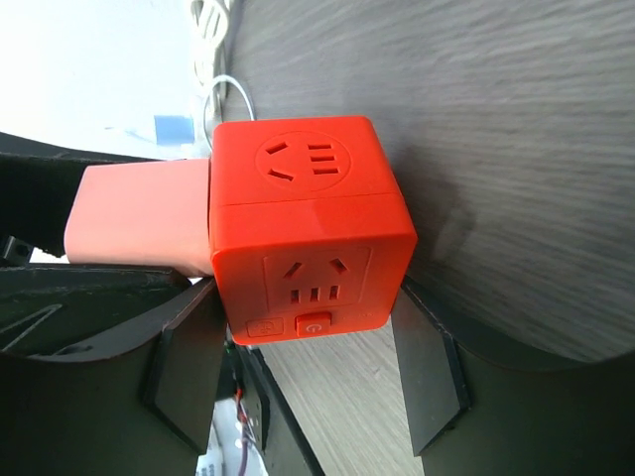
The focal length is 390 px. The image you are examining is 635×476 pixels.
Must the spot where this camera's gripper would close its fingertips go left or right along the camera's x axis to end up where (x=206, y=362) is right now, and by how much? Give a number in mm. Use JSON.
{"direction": "left", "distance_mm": 31}

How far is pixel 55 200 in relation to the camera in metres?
0.147

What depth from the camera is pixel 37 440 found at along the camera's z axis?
0.053 m

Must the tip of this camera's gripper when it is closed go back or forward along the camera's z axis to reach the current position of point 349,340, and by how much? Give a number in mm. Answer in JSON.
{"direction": "forward", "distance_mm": 58}

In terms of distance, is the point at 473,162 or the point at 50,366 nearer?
the point at 50,366

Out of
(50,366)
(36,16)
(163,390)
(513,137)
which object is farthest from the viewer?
(36,16)

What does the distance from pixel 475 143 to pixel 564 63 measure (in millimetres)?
31

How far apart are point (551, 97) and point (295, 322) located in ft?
0.327

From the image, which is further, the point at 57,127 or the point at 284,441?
the point at 57,127

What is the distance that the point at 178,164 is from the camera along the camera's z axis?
13.5 centimetres

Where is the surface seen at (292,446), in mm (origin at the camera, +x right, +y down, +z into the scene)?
(-22, 175, 322)

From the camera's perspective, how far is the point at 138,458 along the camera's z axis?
0.256 ft

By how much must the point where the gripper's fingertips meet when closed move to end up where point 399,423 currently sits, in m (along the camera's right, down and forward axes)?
(0.038, 0.064, 0.021)

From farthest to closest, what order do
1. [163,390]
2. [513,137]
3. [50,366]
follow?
1. [513,137]
2. [163,390]
3. [50,366]

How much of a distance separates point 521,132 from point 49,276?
136mm

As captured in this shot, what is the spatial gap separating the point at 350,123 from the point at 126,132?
0.561 meters

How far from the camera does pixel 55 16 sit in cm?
51.5

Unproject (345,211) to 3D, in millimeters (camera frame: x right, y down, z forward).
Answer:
(8, -7, 111)

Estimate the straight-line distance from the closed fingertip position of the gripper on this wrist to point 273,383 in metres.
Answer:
0.252

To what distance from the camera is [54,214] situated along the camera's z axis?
0.499 feet

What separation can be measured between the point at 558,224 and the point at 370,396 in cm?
13.1

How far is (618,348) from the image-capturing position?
0.282ft

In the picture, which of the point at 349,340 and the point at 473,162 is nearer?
the point at 473,162

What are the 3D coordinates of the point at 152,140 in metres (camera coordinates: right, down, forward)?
(-0.263, -0.154, 0.609)

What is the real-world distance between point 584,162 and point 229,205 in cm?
9.0

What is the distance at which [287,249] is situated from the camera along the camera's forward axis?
0.105 m

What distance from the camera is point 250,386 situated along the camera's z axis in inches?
16.00
